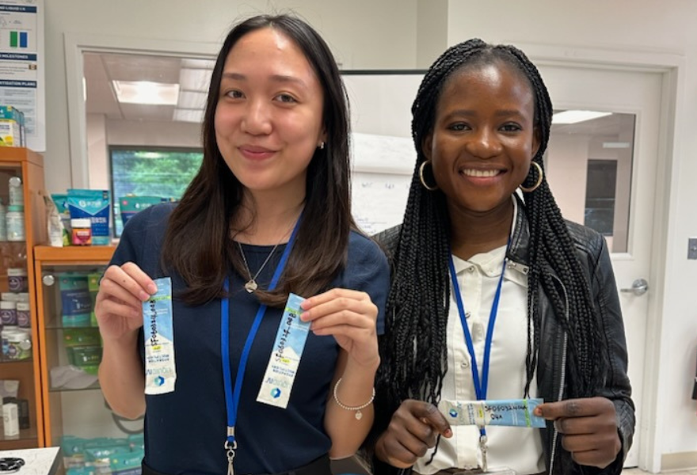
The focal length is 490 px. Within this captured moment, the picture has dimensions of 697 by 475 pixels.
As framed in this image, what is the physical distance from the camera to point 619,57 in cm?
264

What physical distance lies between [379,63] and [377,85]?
16.3 inches

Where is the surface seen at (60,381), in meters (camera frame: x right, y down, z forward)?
(-1.31, 0.66, 2.21)

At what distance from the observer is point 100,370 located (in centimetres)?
100

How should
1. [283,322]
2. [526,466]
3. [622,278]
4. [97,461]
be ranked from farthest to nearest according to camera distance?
[622,278], [97,461], [526,466], [283,322]

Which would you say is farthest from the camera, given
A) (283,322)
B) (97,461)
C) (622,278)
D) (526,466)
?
(622,278)

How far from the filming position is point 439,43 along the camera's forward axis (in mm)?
2463

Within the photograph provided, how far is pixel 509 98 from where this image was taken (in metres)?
0.97

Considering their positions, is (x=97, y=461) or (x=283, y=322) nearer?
(x=283, y=322)

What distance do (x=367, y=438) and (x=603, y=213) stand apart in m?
2.35

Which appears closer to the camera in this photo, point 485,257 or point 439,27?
point 485,257

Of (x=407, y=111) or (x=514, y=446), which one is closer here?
(x=514, y=446)

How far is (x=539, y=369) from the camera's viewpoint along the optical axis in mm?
1010

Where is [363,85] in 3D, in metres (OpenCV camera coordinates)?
(0.07, -0.74, 2.35)

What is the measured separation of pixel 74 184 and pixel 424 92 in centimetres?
201

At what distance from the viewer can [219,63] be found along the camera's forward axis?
3.13ft

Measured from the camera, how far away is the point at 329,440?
0.97 meters

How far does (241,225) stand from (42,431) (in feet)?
5.77

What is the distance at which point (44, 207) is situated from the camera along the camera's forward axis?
220cm

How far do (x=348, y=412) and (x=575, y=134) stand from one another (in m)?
2.39

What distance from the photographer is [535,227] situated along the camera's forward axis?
1.09 meters

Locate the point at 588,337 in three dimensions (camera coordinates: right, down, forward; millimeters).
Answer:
(506, 211, 1023)

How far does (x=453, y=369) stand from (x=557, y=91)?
7.14 feet
